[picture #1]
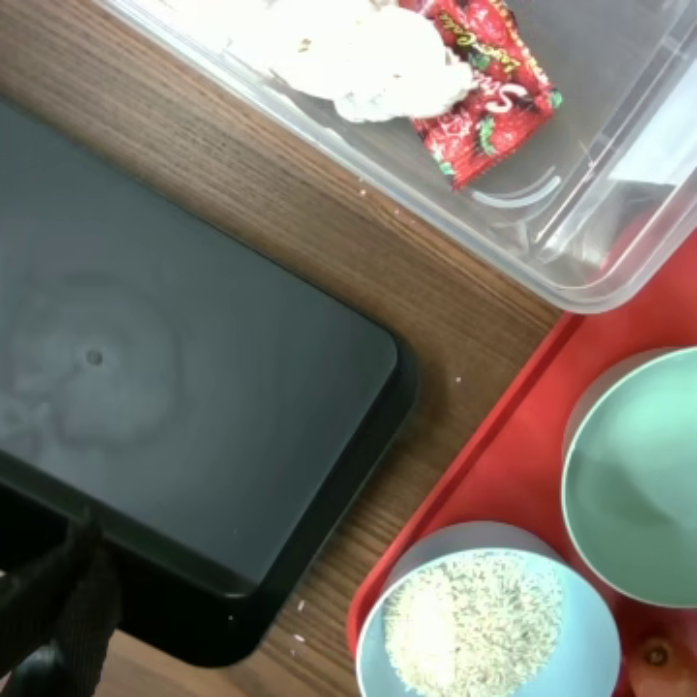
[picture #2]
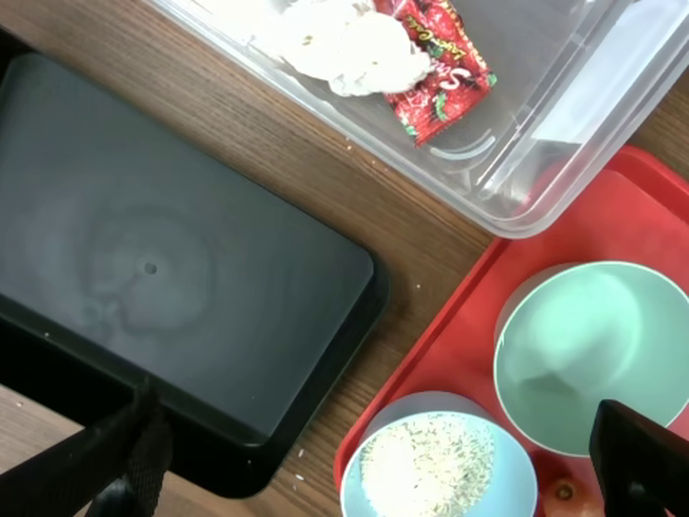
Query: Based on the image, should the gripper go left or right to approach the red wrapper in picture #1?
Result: Right.
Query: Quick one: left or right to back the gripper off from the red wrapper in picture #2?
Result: Left.
